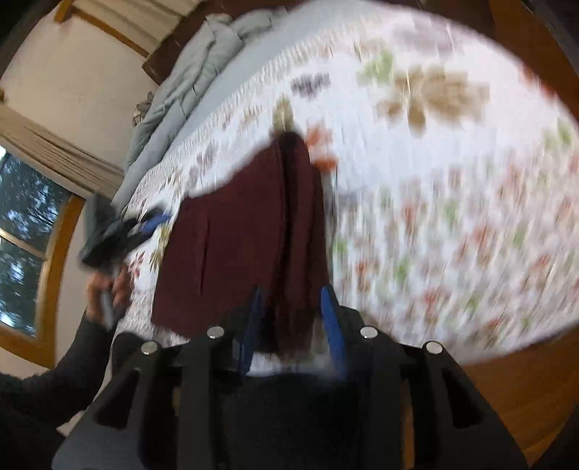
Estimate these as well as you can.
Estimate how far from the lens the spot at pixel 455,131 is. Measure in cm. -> 13.9
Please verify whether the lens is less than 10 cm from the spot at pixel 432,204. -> no
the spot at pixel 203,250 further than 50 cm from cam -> no
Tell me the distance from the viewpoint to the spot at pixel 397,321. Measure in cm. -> 14.1
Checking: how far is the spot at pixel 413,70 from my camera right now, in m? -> 0.185
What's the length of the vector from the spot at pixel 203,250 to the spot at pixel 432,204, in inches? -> 10.2
